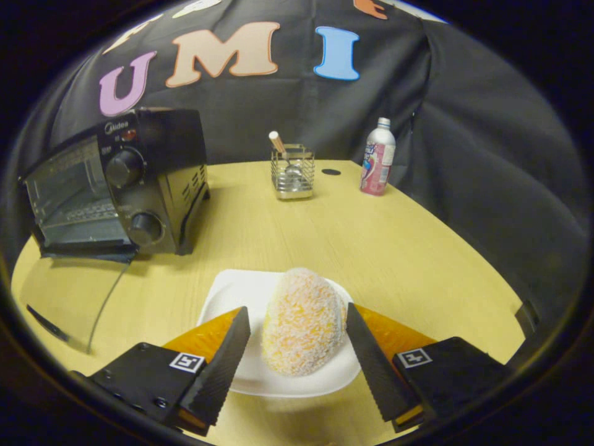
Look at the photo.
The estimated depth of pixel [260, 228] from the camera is 0.299 metres.
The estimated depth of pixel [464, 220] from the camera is 0.523 metres.
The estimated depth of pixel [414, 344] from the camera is 0.074 metres.
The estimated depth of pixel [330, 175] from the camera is 0.529 metres.
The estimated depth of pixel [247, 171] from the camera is 0.537 metres.
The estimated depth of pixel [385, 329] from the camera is 0.097 metres.
